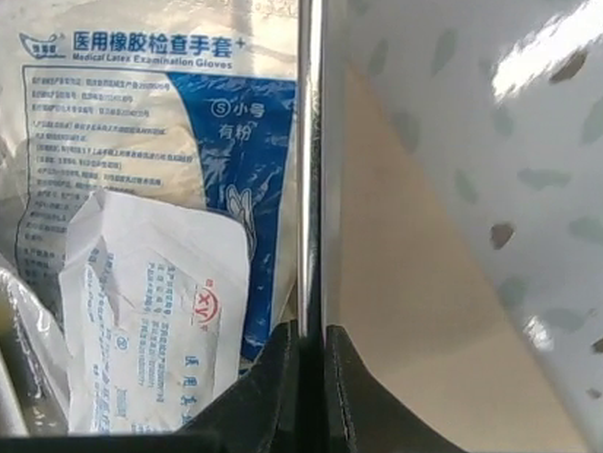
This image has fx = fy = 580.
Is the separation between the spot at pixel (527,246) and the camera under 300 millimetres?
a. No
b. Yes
b
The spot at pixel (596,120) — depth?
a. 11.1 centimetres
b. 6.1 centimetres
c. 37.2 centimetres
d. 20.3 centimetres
d
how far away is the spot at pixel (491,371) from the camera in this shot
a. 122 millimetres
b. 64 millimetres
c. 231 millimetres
c
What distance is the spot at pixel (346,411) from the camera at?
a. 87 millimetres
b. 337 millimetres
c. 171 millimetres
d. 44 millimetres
a
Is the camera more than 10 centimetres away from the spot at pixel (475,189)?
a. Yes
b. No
a
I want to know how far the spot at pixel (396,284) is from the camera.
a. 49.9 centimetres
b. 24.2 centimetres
b
